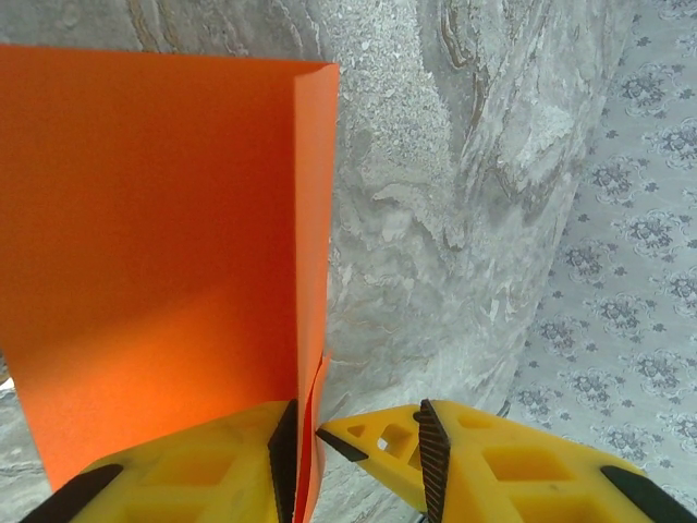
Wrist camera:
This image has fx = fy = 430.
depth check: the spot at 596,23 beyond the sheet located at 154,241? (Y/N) Y
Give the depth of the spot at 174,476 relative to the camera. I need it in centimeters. About 6.4 centimeters
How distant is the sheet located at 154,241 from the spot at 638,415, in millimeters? About 689 millimeters
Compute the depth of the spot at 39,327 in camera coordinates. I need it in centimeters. About 8.4 centimeters
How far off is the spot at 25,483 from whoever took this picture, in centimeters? About 9.5 centimeters
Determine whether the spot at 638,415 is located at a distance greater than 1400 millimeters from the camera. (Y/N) N
